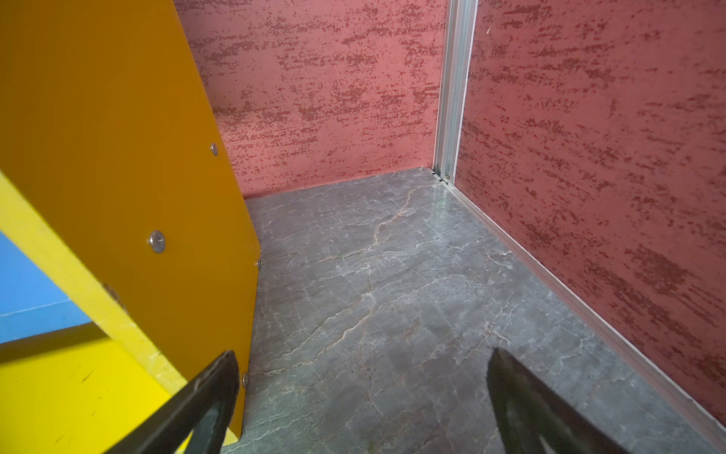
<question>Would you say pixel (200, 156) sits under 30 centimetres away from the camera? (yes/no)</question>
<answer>yes</answer>
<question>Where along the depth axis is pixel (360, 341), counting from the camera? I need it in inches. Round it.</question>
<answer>Somewhere near 9 inches.</answer>
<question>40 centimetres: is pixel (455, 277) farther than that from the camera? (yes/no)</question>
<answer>no</answer>
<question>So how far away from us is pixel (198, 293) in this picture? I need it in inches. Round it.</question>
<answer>6 inches from the camera.</answer>
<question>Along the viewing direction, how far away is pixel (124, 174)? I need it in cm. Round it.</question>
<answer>About 11 centimetres from the camera.</answer>
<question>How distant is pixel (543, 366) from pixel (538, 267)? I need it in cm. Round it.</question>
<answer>Just about 18 centimetres.</answer>
